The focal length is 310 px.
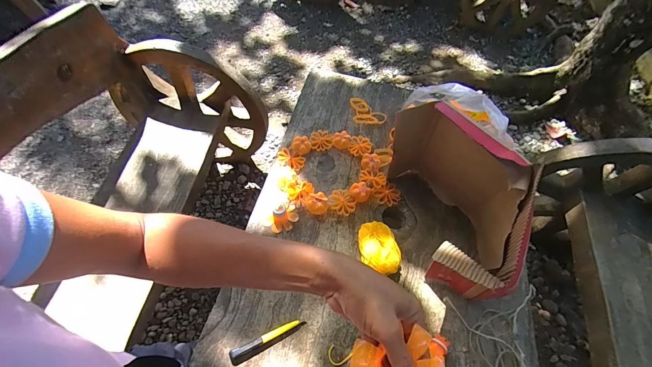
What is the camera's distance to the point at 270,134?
5.936 ft

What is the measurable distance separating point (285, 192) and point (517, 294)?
536mm

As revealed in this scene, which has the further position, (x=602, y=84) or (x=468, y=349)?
(x=602, y=84)

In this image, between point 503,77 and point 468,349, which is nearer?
point 468,349

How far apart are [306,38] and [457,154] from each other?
209.2cm

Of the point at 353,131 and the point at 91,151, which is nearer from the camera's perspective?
the point at 353,131

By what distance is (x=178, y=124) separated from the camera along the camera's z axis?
1.31 meters

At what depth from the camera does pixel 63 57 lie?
875 millimetres

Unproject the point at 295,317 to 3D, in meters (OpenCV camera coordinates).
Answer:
(-0.057, 0.252, 0.591)

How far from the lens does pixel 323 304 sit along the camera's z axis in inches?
23.82

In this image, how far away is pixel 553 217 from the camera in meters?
1.34

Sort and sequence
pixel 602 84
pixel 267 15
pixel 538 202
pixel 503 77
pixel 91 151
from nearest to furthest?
pixel 538 202 → pixel 91 151 → pixel 602 84 → pixel 503 77 → pixel 267 15

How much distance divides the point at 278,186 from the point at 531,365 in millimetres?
609

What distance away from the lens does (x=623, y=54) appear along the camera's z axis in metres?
1.67

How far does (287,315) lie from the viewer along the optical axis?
1.944 ft

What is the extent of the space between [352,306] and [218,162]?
58.05 inches

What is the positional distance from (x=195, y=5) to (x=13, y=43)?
1.88 meters

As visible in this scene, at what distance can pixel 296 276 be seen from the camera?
11.59 inches

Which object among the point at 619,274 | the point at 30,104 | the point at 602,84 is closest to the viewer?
the point at 30,104

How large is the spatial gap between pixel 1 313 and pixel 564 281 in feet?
5.63

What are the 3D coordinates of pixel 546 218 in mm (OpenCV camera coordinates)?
(969, 154, 1376)

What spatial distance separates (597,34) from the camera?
5.632ft

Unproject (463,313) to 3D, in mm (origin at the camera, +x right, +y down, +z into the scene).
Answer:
(270, 255, 616)
